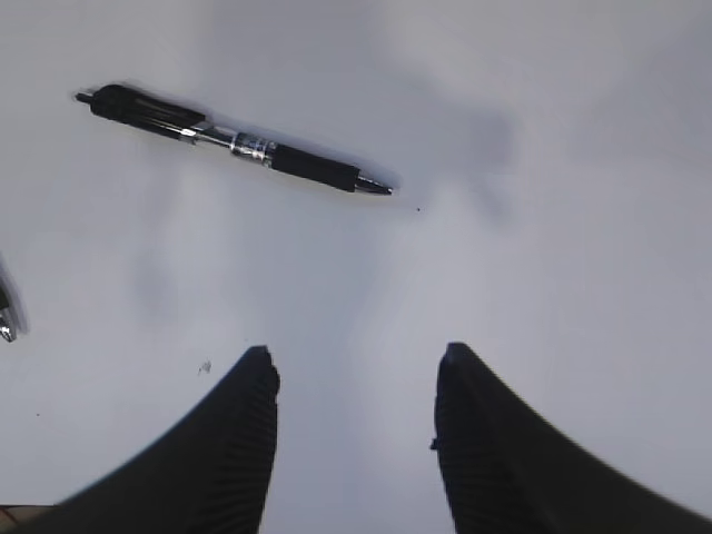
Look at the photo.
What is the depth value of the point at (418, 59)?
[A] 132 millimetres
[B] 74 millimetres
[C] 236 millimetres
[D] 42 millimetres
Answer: [C] 236 millimetres
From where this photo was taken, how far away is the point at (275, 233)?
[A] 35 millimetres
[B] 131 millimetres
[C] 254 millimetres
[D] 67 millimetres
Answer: [C] 254 millimetres
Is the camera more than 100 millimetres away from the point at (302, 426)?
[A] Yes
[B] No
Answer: [A] Yes
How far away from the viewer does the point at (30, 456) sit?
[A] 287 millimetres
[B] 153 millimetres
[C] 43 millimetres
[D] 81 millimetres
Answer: [A] 287 millimetres
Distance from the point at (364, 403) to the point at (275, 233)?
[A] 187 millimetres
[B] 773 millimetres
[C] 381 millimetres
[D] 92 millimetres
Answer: [D] 92 millimetres
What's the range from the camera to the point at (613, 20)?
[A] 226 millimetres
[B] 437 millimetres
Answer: [A] 226 millimetres
